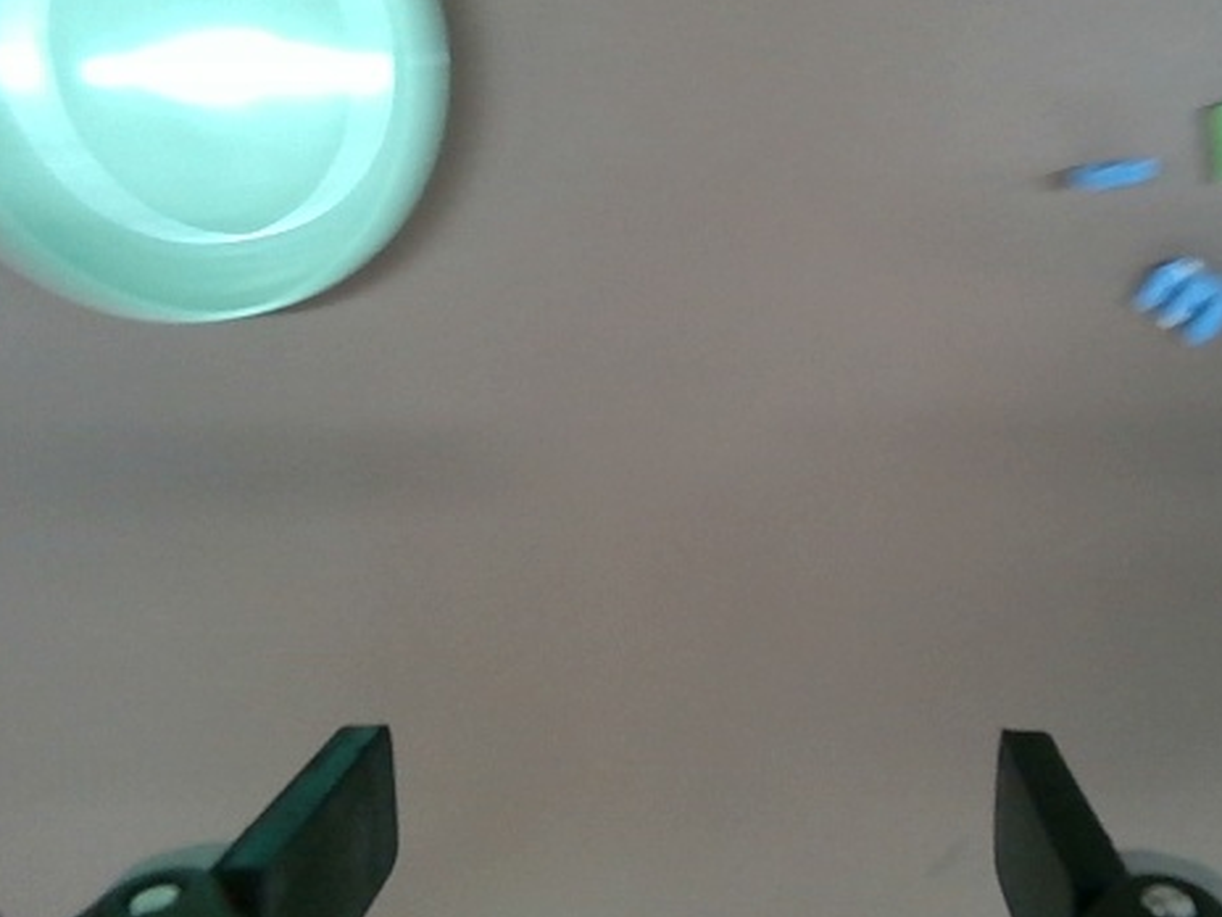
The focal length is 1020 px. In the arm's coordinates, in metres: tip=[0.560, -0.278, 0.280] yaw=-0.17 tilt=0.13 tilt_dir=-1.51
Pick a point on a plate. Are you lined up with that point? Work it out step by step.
Plate: pixel (180, 35)
Spot straight below the gripper: (714, 402)
Offset right in the image ≈ -0.205 m
Offset up in the image ≈ 0.156 m
Image right, in the arm's axes = (cos(yaw), sin(yaw)) = (cos(-0.17), sin(-0.17)) = (0.986, -0.169)
Image up, in the arm's axes = (-sin(yaw), cos(yaw)) = (0.169, 0.986)
Move = offset right × image right + offset up × image up = -0.205 × (0.986, -0.169) + 0.156 × (0.169, 0.986) = (-0.176, 0.188) m
Goal = tip + move = (0.560, -0.278) + (-0.176, 0.188) = (0.384, -0.090) m
Length of the move = √((-0.176)² + 0.188²) = 0.258 m
Lined up (within 0.02 m)? 0.258 ≥ 0.02, so no
